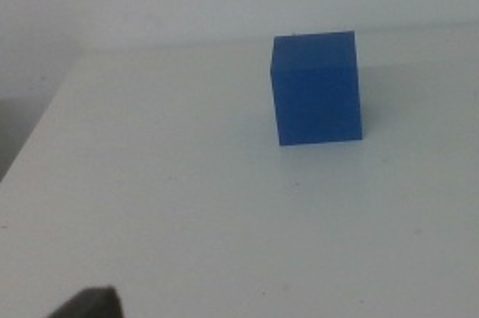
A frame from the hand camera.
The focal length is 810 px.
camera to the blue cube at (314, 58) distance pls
About 18.8 in.
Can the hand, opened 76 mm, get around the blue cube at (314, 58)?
Yes.
